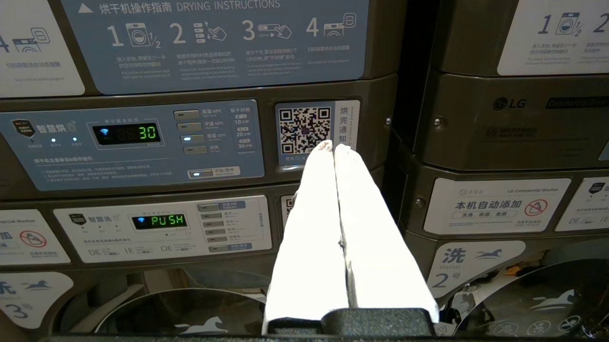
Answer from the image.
In this picture, how far from the camera is the spot at pixel (552,84)?
About 0.363 m
In this picture, how far from the camera is the spot at pixel (457,185)?
About 0.447 m
In this picture, how far from the camera is the spot at pixel (547,175)?
About 0.440 m
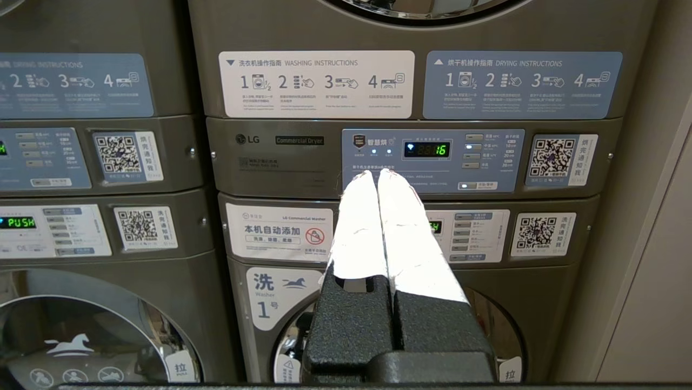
In this picture, how far from the camera is the spot at pixel (30,99)?
About 0.538 m
In this picture, how far from the camera is the spot at pixel (293,193)?
About 0.588 m
In this picture, how far from the camera is the spot at pixel (477,80)?
About 0.505 m
